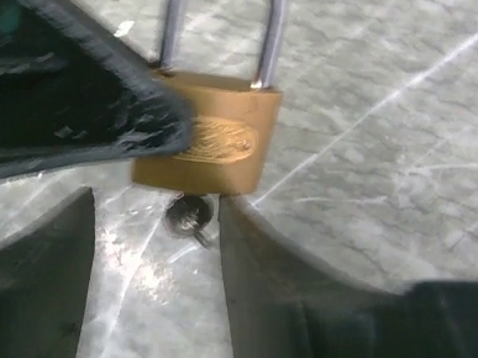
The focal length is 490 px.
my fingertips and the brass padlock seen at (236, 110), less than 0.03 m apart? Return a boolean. False
